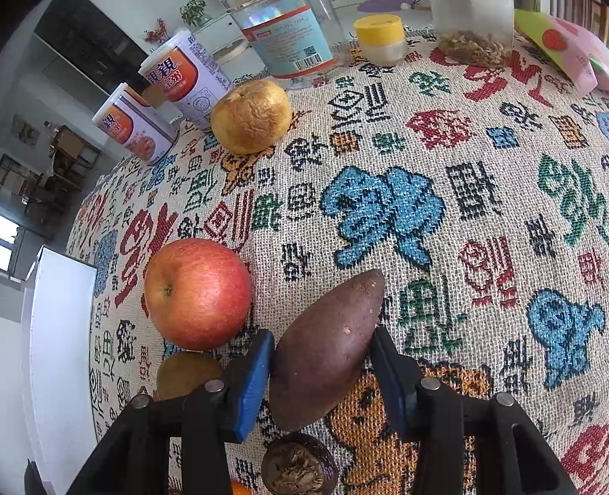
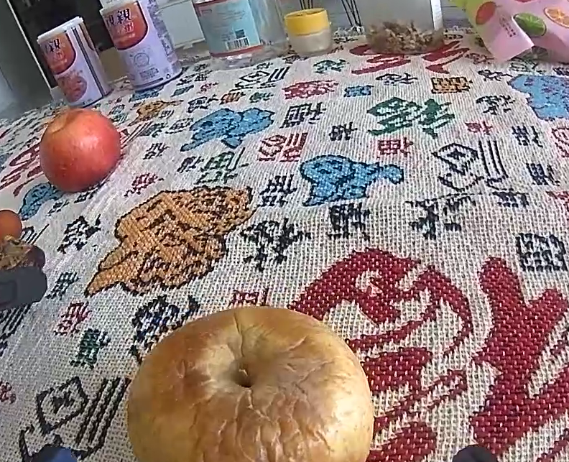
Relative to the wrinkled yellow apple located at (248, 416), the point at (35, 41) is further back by 2.926 meters.
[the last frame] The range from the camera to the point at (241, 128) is 0.340 meters.
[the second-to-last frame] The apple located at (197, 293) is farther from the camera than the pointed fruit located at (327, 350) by 0.021 meters.
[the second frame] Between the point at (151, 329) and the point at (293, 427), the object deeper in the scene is the point at (151, 329).
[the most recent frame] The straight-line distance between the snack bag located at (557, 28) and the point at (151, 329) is 0.415 meters.
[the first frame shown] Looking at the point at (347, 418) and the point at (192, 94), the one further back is the point at (192, 94).
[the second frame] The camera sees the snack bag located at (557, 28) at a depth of 0.322 meters.
